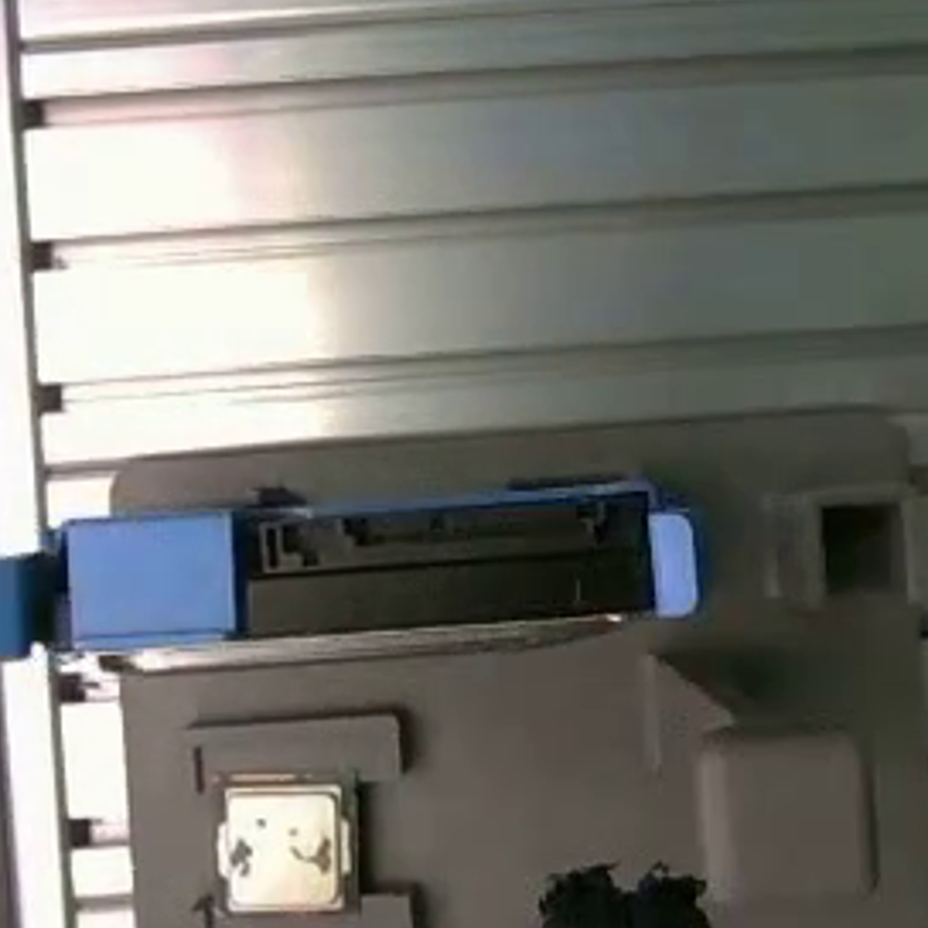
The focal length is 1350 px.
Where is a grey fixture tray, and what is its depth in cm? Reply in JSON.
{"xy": [803, 776], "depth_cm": 22.9}
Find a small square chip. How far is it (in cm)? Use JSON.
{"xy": [281, 851], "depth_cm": 34.9}
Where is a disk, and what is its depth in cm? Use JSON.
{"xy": [353, 564], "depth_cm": 21.8}
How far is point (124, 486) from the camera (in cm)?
36.4
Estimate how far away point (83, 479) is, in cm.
37.0
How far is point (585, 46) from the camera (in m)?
0.377
